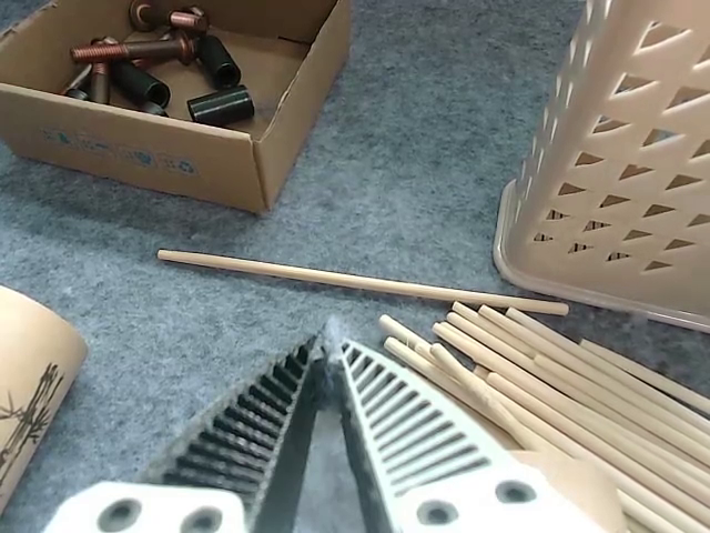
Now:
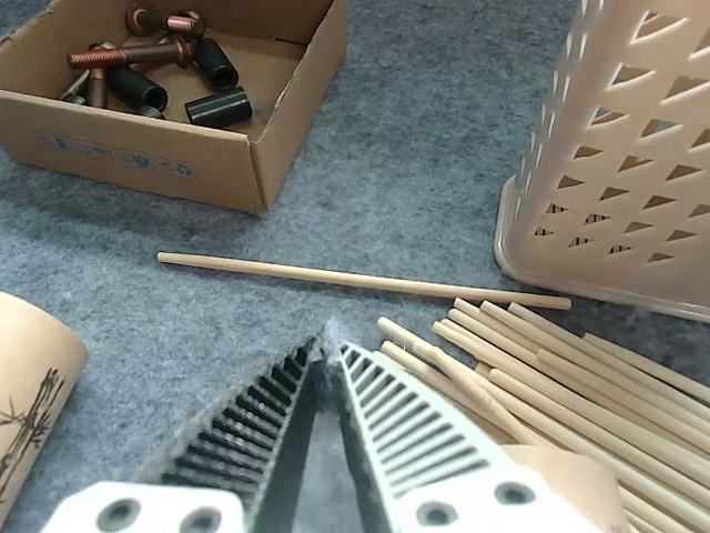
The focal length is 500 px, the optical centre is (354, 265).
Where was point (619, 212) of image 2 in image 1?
[619, 220]
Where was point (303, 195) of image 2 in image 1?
[304, 195]
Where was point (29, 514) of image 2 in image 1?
[25, 510]
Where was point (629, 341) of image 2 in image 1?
[625, 348]
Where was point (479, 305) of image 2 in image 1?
[478, 310]
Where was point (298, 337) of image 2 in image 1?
[298, 337]
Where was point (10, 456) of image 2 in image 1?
[8, 451]
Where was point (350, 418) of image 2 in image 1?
[351, 416]
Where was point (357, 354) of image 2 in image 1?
[358, 353]
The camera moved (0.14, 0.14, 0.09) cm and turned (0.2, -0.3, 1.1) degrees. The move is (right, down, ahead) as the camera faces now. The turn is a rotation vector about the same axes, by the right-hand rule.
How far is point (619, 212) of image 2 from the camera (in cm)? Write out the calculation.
In image 1: (619, 220)
Lens distortion: small
Corrected for the turn = (619, 220) rotated by (-0.2, 0.3, -1.1) degrees = (621, 217)
Parallax in y = 217 - 212 = 5 px, too small to triangulate
Depth by eye ≈ 18.9 cm
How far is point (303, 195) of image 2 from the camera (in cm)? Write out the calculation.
In image 1: (304, 195)
Lens distortion: small
Corrected for the turn = (304, 195) rotated by (-0.2, 0.3, -1.1) degrees = (305, 198)
Parallax in y = 198 - 195 = 3 px, too small to triangulate
Depth by eye ≈ 27.0 cm
